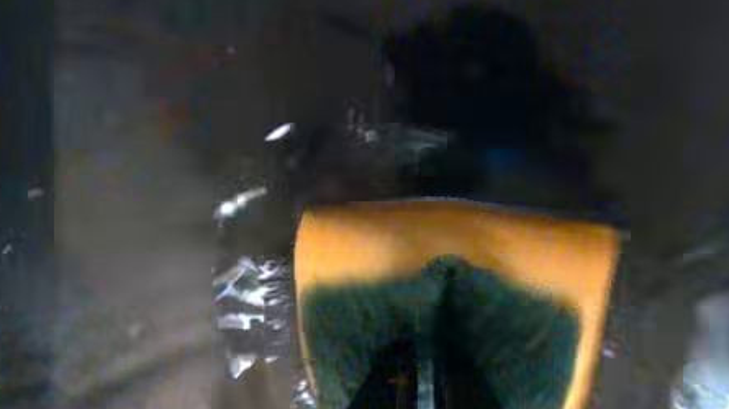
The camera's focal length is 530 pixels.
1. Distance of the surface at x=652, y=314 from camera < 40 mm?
no
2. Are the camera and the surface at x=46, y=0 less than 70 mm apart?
no
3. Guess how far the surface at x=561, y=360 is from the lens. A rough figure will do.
88 mm
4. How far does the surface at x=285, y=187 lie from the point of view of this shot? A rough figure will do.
109 mm
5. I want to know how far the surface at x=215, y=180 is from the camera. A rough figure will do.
111 mm
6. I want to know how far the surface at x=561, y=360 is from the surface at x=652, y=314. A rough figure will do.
31 mm
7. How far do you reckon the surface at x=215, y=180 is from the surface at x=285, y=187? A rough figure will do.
14 mm
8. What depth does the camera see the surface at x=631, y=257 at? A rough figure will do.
103 mm
